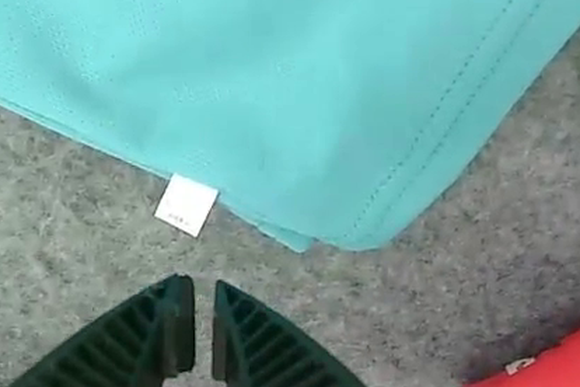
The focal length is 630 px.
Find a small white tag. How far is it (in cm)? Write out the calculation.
Position in the image: (187, 205)
Opposite edges: (164, 193), (208, 215)
Size in the image = √((208 - 164)² + (215 - 193)²) = 49 px
Physical size ≈ 1.6 cm
Distance from the camera = focal length × physical size / size in the image = 630 × 1.6 / 49 = 20.6 cm
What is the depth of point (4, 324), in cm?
23.4
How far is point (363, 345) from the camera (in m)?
0.226
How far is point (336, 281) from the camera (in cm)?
21.3
